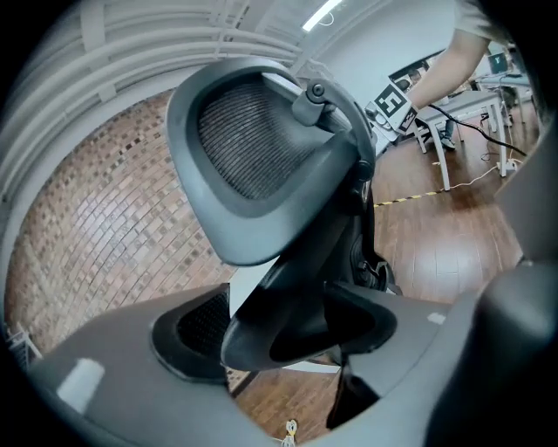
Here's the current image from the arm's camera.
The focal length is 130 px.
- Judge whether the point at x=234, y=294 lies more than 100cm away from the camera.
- no
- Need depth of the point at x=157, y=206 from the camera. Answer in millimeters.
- 648mm
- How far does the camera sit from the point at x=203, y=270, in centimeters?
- 76.2cm
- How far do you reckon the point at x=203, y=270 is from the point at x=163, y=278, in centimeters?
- 26.5cm
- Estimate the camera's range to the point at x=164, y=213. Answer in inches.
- 26.4in
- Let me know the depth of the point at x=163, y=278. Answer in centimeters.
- 61.3cm
